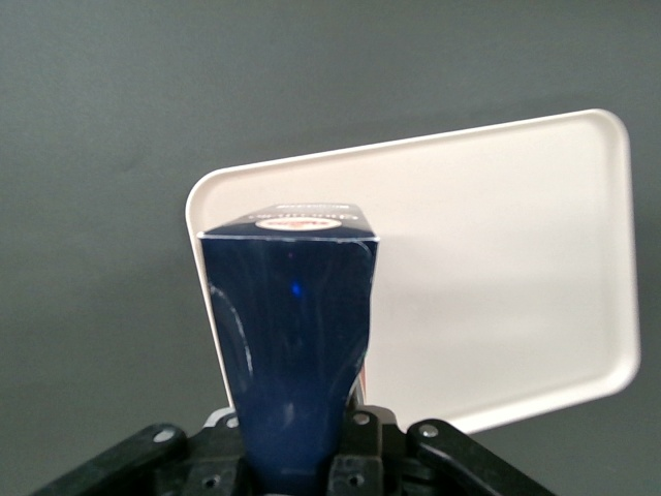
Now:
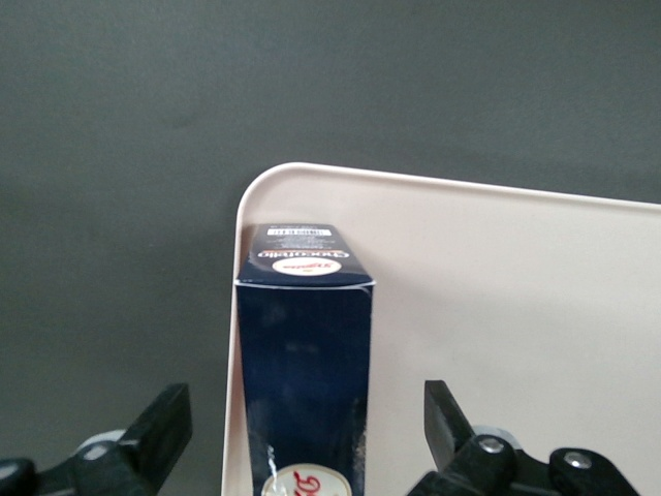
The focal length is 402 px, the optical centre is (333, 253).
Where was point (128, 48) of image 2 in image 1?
[75, 124]
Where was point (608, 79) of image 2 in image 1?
[429, 46]
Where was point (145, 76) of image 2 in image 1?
[92, 141]
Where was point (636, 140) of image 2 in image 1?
[467, 83]
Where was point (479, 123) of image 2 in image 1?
[346, 104]
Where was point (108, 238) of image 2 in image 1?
[98, 265]
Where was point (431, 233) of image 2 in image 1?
[336, 194]
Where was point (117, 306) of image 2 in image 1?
[118, 316]
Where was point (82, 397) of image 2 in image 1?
[110, 395]
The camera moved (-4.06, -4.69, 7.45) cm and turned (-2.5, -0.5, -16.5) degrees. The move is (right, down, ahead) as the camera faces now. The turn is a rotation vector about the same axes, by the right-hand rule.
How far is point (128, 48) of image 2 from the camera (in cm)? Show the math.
Match in image 1: (75, 124)
Lens distortion: small
Without the rotation = (75, 124) rotated by (2.5, 0.5, 16.5) degrees = (125, 36)
Shift in y = 36 − 48 = -12 px
Pixels from centre = 36 − 253 = -217 px
Depth = (focal length × move down − pixels from centre × move ahead) / shift = (402 × (-4.69) − (-217) × 7.45) / (-12) = (-1885.38 − (-1616.65)) / (-12) = -268.73 / (-12) = 22.4 cm
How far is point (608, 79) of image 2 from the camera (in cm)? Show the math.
Match in image 1: (429, 46)
Lens distortion: small
Without the rotation = (429, 46) rotated by (2.5, 0.5, 16.5) degrees = (494, 61)
Shift in x = 494 − 608 = -114 px
Pixels from centre = 494 − 333 = 161 px
Depth = (focal length × move right − pixels from centre × move ahead) / shift = (402 × (-4.06) − 161 × 7.45) / (-114) = (-1632.12 − 1199.45) / (-114) = -2831.57 / (-114) = 24.8 cm
